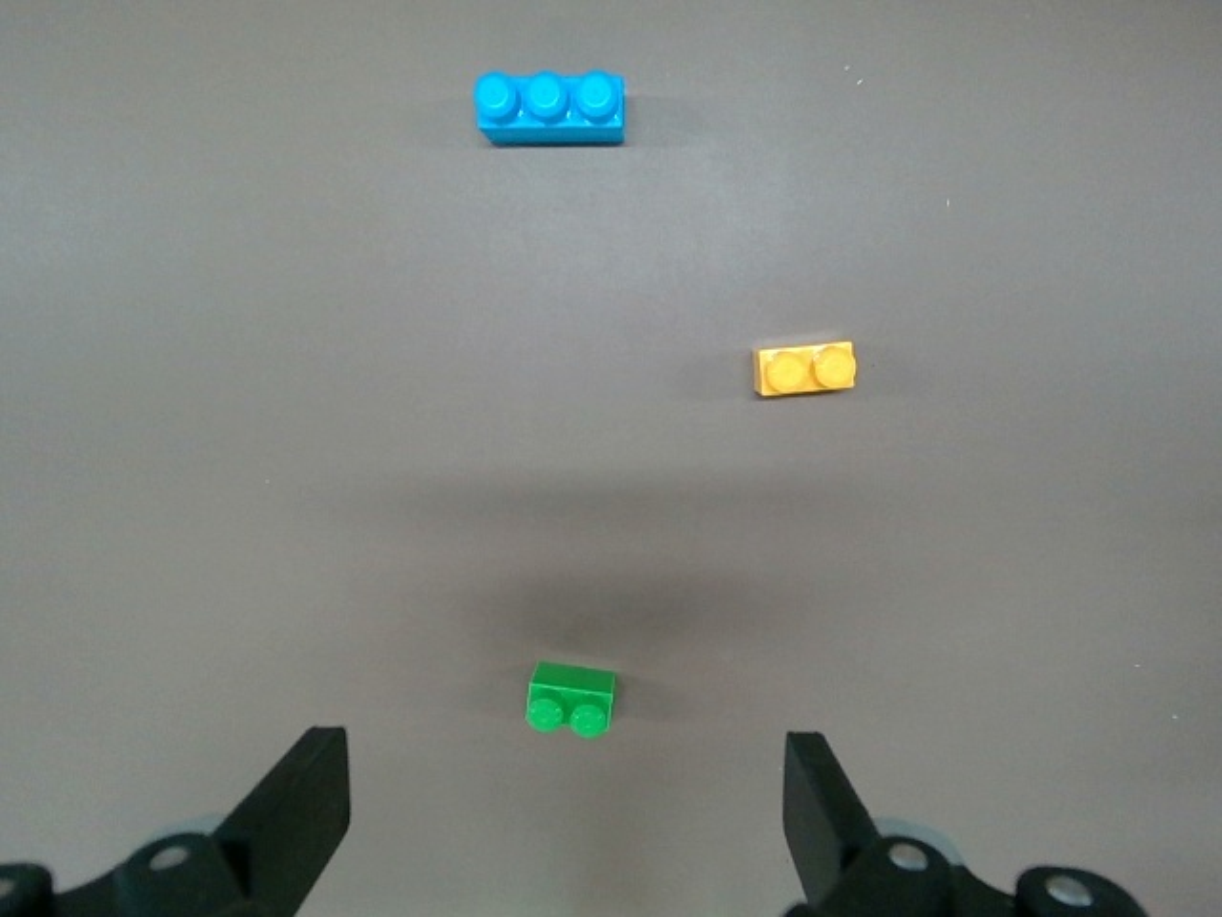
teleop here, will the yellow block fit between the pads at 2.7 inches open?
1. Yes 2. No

1

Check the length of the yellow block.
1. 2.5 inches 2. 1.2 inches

1

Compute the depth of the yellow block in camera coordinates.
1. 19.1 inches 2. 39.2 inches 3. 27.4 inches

1

